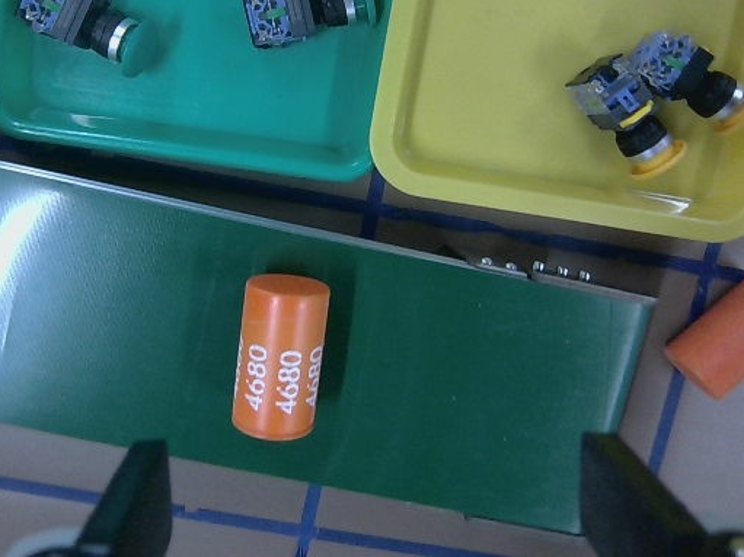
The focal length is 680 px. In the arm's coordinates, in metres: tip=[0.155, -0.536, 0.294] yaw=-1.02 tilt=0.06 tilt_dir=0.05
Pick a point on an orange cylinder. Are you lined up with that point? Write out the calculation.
Orange cylinder: pixel (286, 306)
Going straight down, the gripper lands at: (332, 285)
Offset right in the image ≈ -0.026 m
Offset up in the image ≈ -0.005 m
Image right, in the arm's axes = (cos(yaw), sin(yaw)) = (cos(-1.02), sin(-1.02)) = (0.523, -0.852)
Image up, in the arm's axes = (-sin(yaw), cos(yaw)) = (0.852, 0.523)
Move = offset right × image right + offset up × image up = -0.026 × (0.523, -0.852) + (-0.005) × (0.852, 0.523) = (-0.018, 0.020) m
Target = tip + move = (0.155, -0.536) + (-0.018, 0.020) = (0.137, -0.516) m
Length of the move = √((-0.018)² + 0.020²) = 0.027 m
Lined up (within 0.02 m)? 0.027 ≥ 0.02, so no
